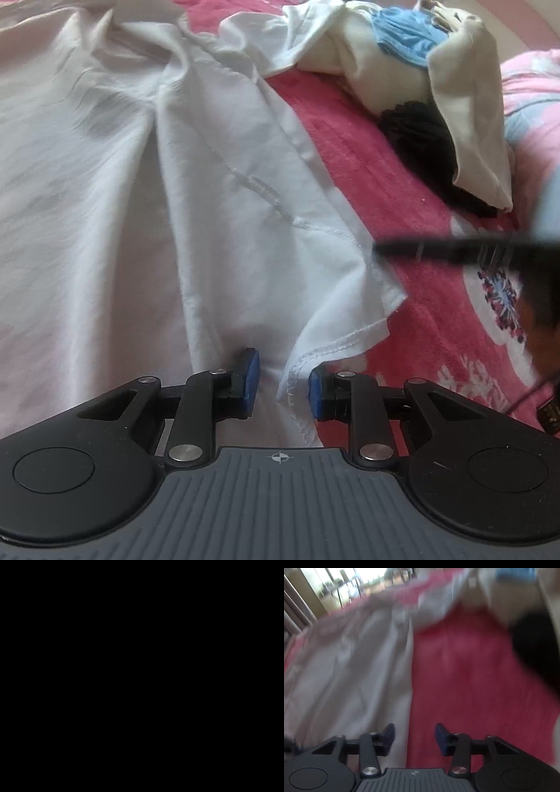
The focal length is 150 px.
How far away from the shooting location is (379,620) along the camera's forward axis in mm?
369

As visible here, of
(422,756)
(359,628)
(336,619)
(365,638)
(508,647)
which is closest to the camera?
(422,756)

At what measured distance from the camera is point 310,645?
0.441 metres

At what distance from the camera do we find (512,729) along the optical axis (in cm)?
16.9

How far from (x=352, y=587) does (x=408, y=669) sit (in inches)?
115.38

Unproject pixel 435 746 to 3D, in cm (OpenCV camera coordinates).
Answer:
(1.8, 8.2, 17.7)

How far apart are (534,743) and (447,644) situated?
0.229m

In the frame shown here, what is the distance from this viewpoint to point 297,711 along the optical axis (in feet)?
0.889

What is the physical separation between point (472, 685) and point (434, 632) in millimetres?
162

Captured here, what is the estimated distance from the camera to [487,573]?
26.2 centimetres

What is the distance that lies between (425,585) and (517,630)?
445 millimetres

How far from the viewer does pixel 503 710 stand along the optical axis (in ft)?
0.618

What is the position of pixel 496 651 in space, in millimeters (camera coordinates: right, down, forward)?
(134, -53, 252)

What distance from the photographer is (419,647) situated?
12.01 inches

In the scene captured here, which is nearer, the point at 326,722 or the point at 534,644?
the point at 534,644

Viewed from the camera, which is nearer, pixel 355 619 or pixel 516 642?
pixel 516 642

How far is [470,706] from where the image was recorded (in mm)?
205

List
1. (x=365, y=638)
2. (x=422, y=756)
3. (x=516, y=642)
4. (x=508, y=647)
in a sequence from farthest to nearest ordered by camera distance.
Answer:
(x=365, y=638) > (x=508, y=647) > (x=516, y=642) > (x=422, y=756)

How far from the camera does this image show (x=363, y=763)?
0.193 ft

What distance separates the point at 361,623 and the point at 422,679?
0.288 meters

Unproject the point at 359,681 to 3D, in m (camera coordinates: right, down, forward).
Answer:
(-0.116, 0.001, 0.270)

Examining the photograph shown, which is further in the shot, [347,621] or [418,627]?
[347,621]

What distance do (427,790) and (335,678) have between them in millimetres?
298
